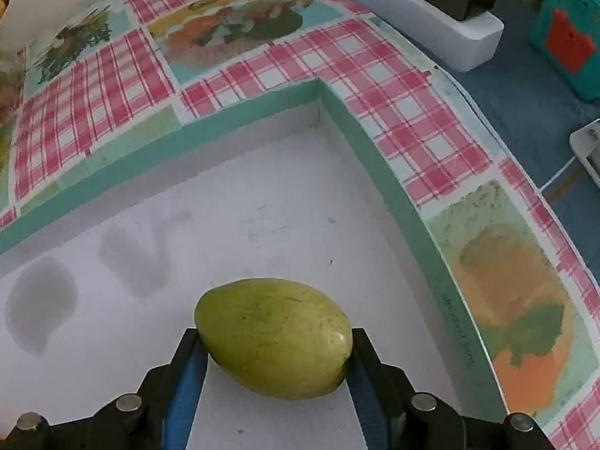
### To pick up the green fruit @ (277, 335), how wide is it across, in cm? Return JSON.
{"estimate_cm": 4.8}

### How far back from the lens is the green fruit @ (277, 335), in cm? Return JSON.
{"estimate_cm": 9.3}

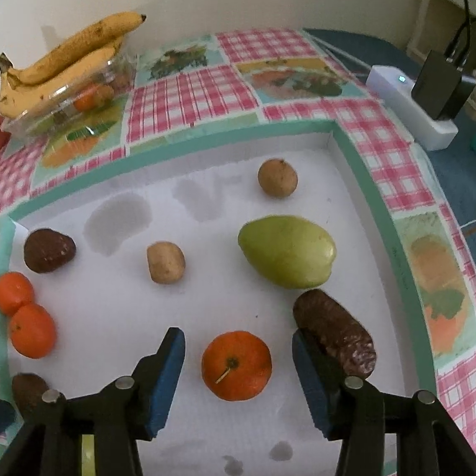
### To pick up the green pear-shaped fruit @ (292, 251), how wide is it across, in cm? Return JSON.
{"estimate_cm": 3.6}

### How far back from the lens is the tangerine @ (236, 364), in cm? Return JSON.
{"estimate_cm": 11.2}

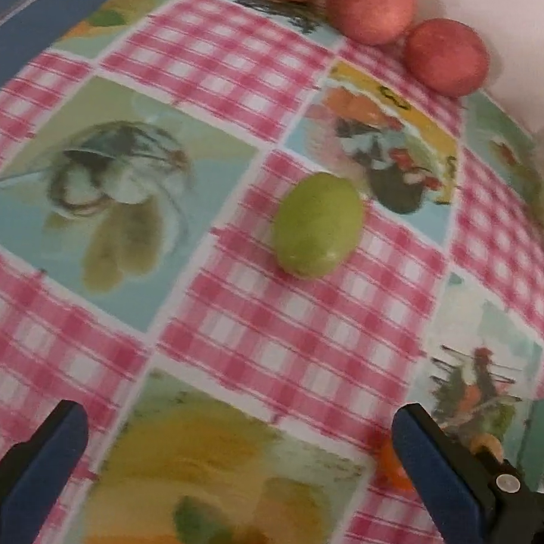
### How far back from the lens is the green fruit @ (318, 222), in cm? Return JSON.
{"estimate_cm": 14.5}

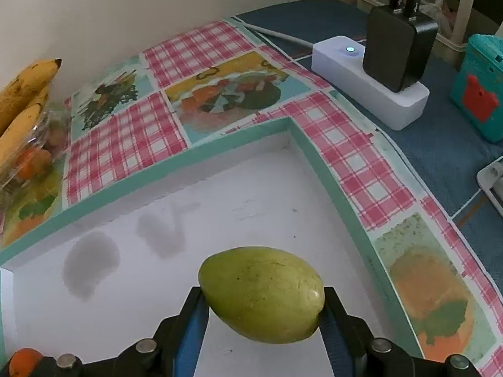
### How far back from the lens is the white charger @ (337, 59), in cm? Return JSON.
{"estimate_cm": 20.7}

